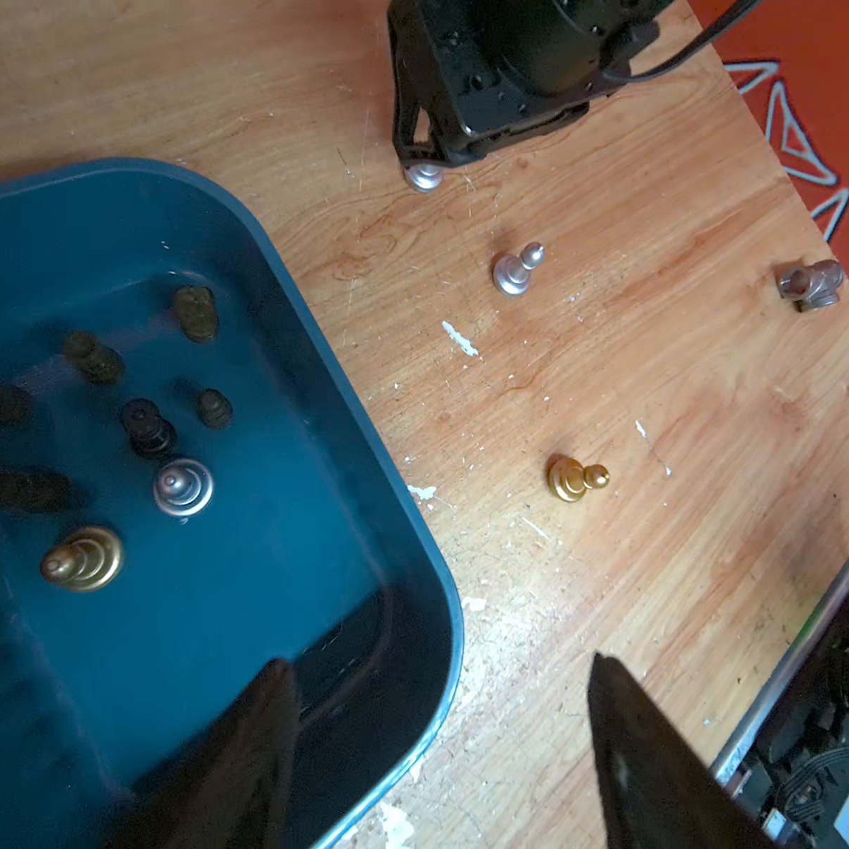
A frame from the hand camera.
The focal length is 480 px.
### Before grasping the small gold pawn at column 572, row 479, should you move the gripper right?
Yes

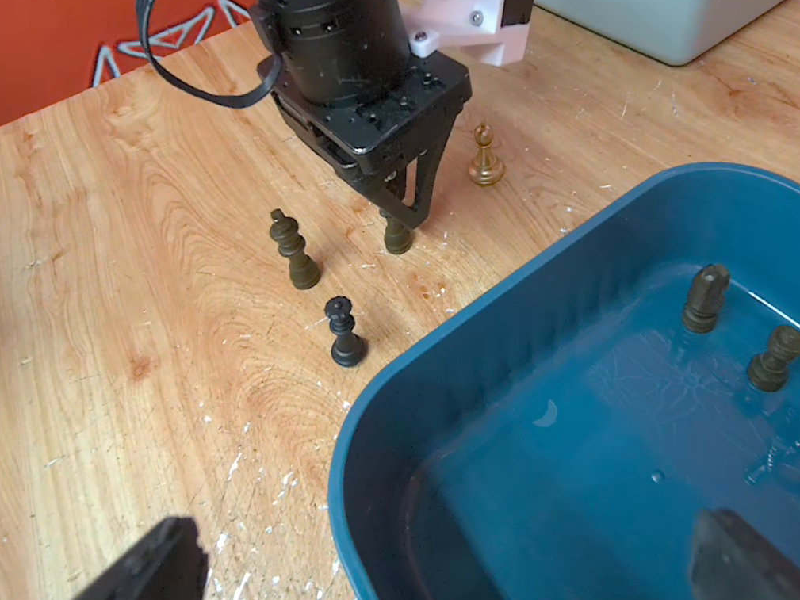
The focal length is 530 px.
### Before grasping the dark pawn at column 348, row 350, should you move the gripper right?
No

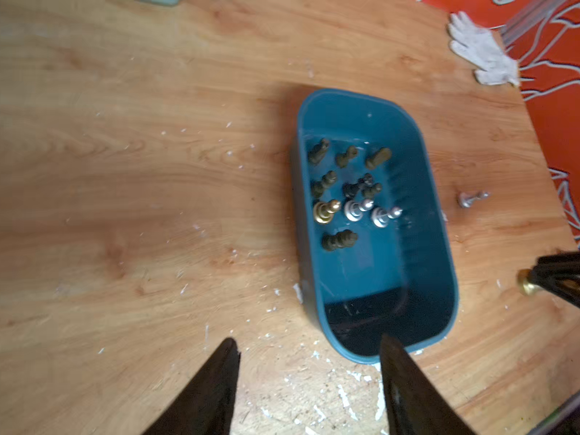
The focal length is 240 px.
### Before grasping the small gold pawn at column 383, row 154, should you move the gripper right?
Yes

